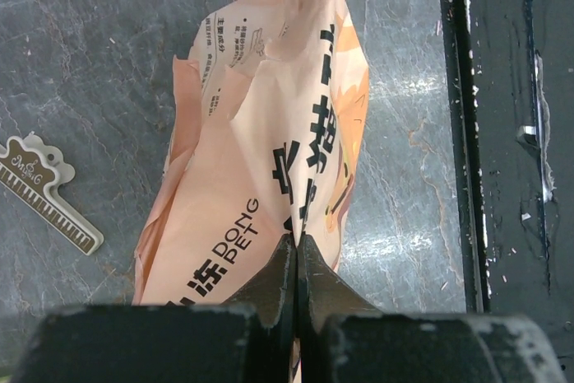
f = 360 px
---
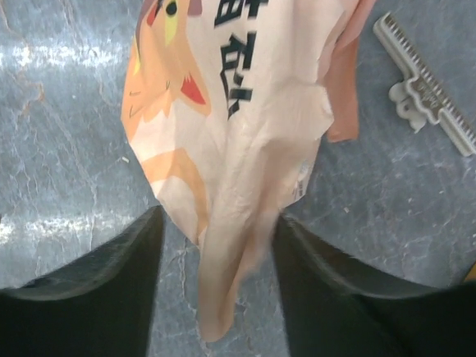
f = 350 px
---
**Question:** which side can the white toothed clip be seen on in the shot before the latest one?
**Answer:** left

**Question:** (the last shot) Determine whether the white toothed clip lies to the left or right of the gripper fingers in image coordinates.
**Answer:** right

